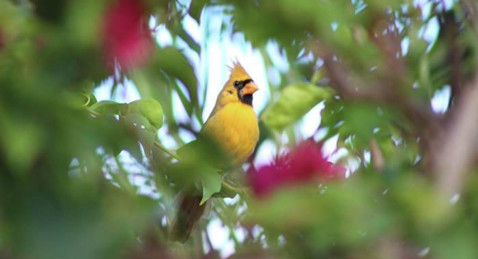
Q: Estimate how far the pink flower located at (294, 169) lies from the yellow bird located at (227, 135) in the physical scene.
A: about 526 mm
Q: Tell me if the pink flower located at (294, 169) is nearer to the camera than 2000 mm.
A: yes
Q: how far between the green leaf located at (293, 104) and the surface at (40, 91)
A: about 432 mm
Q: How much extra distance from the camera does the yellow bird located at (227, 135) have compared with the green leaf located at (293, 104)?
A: about 339 mm
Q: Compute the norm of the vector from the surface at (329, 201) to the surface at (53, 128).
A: about 200 mm
